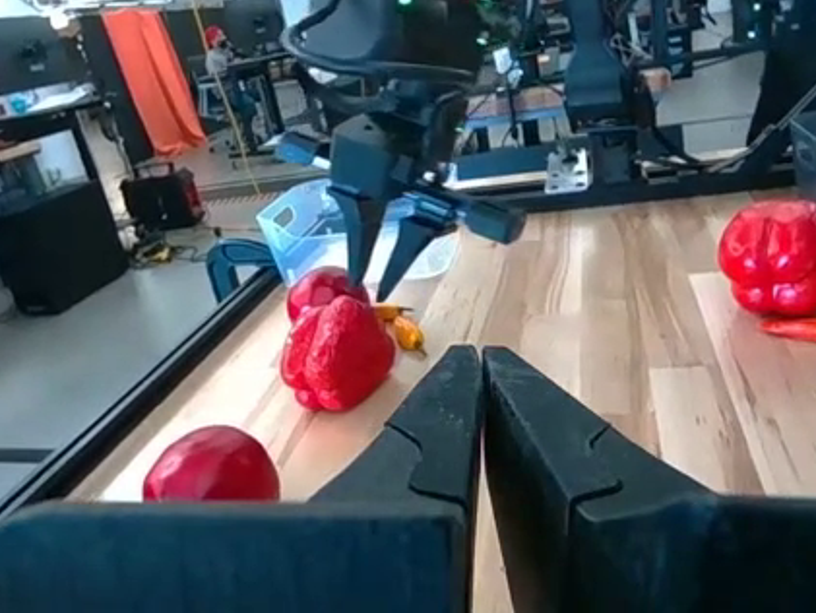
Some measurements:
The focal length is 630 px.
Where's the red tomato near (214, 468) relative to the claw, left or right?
left
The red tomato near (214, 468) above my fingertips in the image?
no
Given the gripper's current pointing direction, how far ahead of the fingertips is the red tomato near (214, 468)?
16.1 cm
